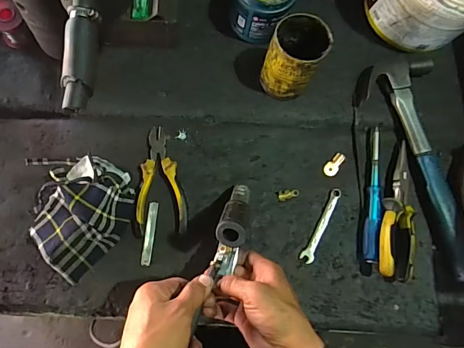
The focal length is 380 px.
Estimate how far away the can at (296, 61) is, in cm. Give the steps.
Edges: (317, 16), (267, 94)
Physical span across the view ≈ 13.5 cm
Apparent span = √((317 - 267)² + (94 - 16)²) = 93 px
Distance from the camera = focal length × physical span / apparent span = 380 × 13.5 / 93 = 55.2 cm
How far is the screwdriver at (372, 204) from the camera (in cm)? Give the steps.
Edges: (378, 128), (369, 264)
Physical span across the view ≈ 19.3 cm
Apparent span = √((378 - 369)² + (264 - 128)²) = 136 px
Distance from the camera = focal length × physical span / apparent span = 380 × 19.3 / 136 = 53.9 cm
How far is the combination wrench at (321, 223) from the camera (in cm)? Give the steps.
Edges: (340, 189), (303, 263)
Physical span across the view ≈ 11.7 cm
Apparent span = √((340 - 303)² + (263 - 189)²) = 83 px
Distance from the camera = focal length × physical span / apparent span = 380 × 11.7 / 83 = 53.6 cm
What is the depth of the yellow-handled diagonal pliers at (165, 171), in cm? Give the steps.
Edges: (158, 126), (140, 236)
Physical span across the view ≈ 16.0 cm
Apparent span = √((158 - 140)² + (236 - 126)²) = 111 px
Distance from the camera = focal length × physical span / apparent span = 380 × 16.0 / 111 = 54.8 cm
